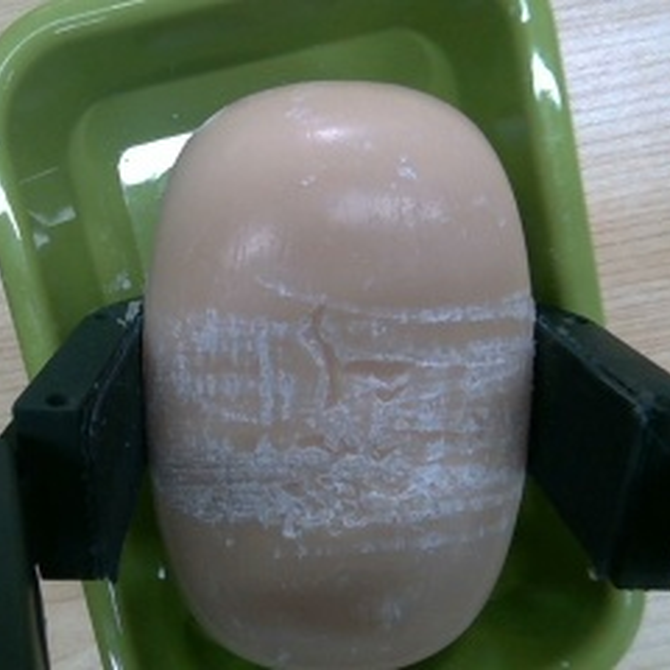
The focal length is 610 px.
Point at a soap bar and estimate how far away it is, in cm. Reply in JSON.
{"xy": [339, 328], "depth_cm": 7.1}
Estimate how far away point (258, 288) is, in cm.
7.1
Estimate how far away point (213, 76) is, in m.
0.11
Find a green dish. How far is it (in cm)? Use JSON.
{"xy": [107, 73], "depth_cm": 10.1}
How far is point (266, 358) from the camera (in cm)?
7.2
